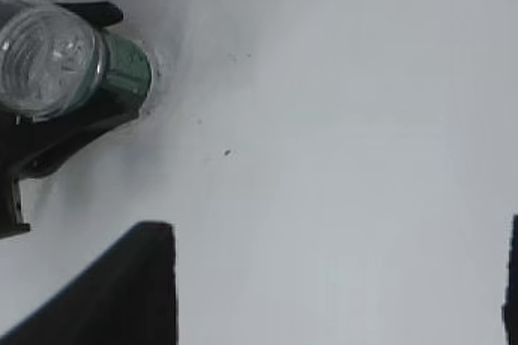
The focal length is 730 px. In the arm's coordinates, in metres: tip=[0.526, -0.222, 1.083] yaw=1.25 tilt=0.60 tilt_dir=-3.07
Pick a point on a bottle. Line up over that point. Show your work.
Bottle: at (56, 62)
Where the gripper would land: (468, 228)
Gap right in the picture ~ -0.189 m
Gap up in the picture ~ 0.084 m
Picture right, in the arm's axes = (cos(yaw), sin(yaw)) = (cos(1.25), sin(1.25)) = (0.315, 0.949)
Picture up, in the arm's axes = (-sin(yaw), cos(yaw)) = (-0.949, 0.315)
Move = gap right * picture right + gap up * picture up = -0.189 * (0.315, 0.949) + 0.084 * (-0.949, 0.315) = (-0.139, -0.153) m
Goal = tip + move = (0.526, -0.222) + (-0.139, -0.153) = (0.387, -0.375) m
Distance to move = sqrt((-0.139)**2 + (-0.153)**2) = 0.207 m
Lined up before the move (within 0.02 m)? 0.207 >= 0.02, so no
